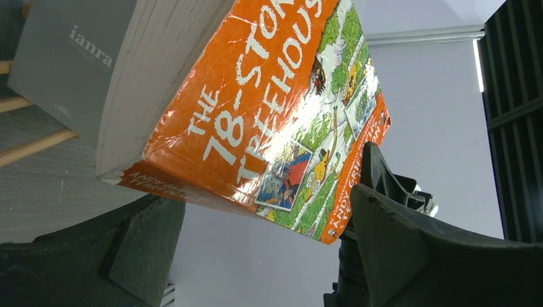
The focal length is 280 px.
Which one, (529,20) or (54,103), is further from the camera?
(529,20)

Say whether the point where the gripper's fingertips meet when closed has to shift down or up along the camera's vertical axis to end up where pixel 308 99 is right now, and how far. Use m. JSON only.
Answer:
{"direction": "up", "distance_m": 0.045}

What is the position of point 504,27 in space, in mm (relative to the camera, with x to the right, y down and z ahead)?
(1712, -935, 2008)

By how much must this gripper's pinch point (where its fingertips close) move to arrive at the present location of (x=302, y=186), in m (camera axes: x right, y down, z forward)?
(0.020, 0.000, 0.005)

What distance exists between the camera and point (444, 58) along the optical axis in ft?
2.58

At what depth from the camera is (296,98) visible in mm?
127

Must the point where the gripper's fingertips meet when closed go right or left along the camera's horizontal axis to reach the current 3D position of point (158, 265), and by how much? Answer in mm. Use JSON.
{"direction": "left", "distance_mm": 44}

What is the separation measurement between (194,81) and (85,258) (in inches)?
2.25

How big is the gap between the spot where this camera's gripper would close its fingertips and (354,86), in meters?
0.09

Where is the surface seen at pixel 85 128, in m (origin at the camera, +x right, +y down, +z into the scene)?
(-0.252, -0.037, 0.371)

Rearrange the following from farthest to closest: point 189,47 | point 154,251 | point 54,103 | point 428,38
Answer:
point 428,38
point 54,103
point 154,251
point 189,47

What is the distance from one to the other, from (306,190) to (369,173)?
9.6 centimetres

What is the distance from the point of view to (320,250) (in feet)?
2.56

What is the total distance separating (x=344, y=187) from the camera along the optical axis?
8.53 inches

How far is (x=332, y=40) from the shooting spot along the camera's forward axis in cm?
14.2

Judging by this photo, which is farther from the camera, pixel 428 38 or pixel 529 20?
pixel 529 20

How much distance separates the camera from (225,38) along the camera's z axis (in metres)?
0.09

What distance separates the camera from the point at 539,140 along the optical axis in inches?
68.76

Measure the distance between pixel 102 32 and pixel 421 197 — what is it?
40.0 centimetres

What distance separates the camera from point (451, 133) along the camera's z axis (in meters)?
0.76

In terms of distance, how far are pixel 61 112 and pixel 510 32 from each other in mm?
2680

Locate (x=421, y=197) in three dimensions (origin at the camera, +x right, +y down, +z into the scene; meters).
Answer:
(0.157, 0.045, 0.288)

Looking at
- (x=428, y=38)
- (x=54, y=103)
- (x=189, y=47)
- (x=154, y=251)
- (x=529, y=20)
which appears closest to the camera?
(x=189, y=47)

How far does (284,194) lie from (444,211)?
0.76m

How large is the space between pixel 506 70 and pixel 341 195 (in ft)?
8.21

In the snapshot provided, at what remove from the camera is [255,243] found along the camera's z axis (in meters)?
0.81

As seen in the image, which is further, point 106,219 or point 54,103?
point 54,103
